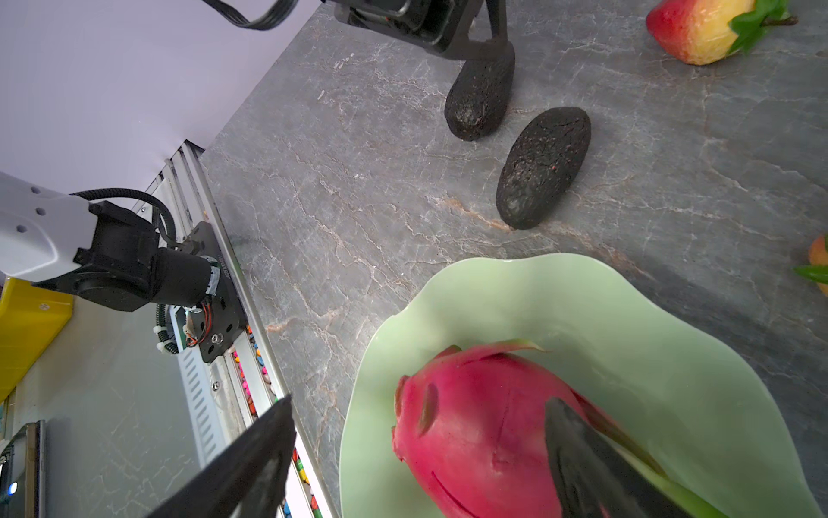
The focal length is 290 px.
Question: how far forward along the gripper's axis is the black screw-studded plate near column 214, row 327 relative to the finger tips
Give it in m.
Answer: Estimated 0.225m.

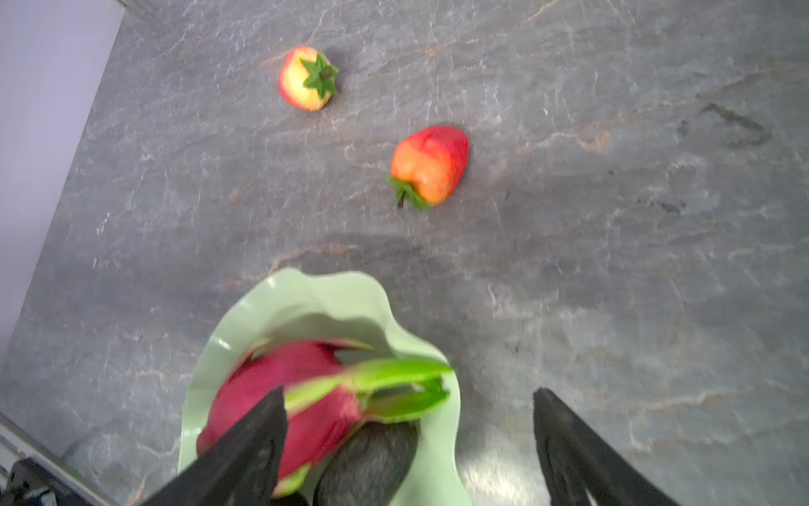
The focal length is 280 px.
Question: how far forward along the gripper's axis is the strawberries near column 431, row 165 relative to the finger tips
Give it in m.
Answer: Estimated 0.155m.

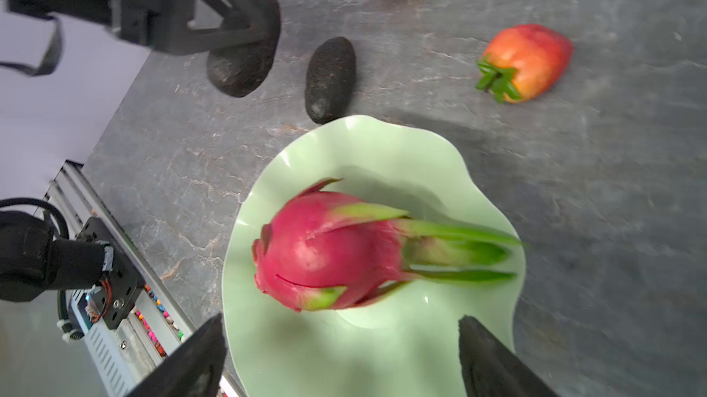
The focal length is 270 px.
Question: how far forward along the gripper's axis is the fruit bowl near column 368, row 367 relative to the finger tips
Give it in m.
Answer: Estimated 0.066m.

